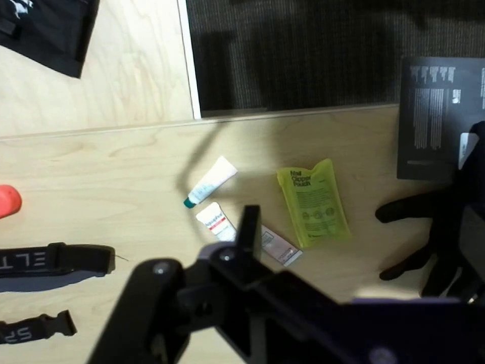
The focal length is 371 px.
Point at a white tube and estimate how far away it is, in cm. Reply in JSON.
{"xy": [212, 181], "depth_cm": 40.9}
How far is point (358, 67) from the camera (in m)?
1.140
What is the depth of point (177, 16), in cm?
43.1
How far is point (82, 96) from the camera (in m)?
0.463
